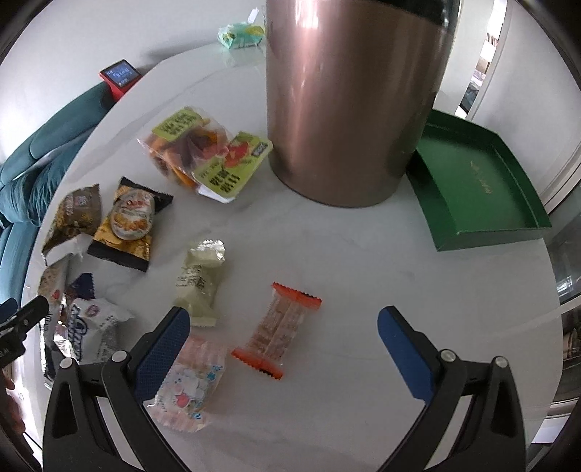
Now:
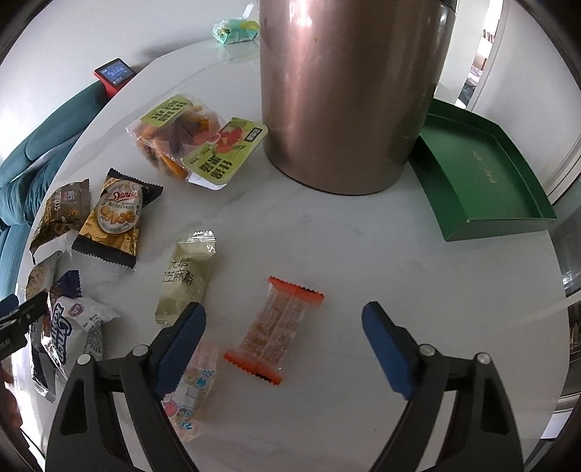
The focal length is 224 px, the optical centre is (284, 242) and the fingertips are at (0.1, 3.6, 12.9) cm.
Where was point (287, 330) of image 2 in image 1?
[288, 331]
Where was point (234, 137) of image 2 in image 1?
[241, 151]
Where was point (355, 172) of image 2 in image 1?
[353, 186]
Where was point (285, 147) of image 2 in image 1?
[289, 162]
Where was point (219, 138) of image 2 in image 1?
[227, 152]
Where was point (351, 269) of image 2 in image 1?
[348, 277]
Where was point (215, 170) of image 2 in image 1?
[224, 183]
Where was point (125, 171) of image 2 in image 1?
[137, 180]
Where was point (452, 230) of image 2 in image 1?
[444, 241]
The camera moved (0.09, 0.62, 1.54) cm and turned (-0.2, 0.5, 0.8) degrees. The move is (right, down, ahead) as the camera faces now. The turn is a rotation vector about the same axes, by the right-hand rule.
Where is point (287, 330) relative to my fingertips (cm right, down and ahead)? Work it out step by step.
In image 1: (288, 331)
Lens distortion: small
Corrected for the turn = (288, 331) rotated by (0.2, -0.5, -0.8) degrees = (287, 330)
Disparity in x = 287 − 287 = 0 px, too small to triangulate
Estimated depth ≈ 11.8 cm
Right of the camera ≈ 0.2 cm
Down from the camera ≈ 4.9 cm
Offset = (right, down, depth) − fingertips = (0.2, 4.9, 11.8) − (0.1, 3.6, 12.9) = (0.1, 1.3, -1.1) cm
Would closing now pinch that exact spot? yes
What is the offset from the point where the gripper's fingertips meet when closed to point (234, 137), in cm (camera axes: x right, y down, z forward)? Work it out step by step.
In image 1: (241, 151)
Lens distortion: too large to triangulate
Estimated depth ≈ 16.0 cm
Right of the camera ≈ -3.9 cm
Down from the camera ≈ -8.3 cm
Offset = (right, down, depth) − fingertips = (-3.9, -8.3, 16.0) − (0.1, 3.6, 12.9) = (-4.0, -11.9, 3.1) cm
Would closing now pinch that exact spot? no
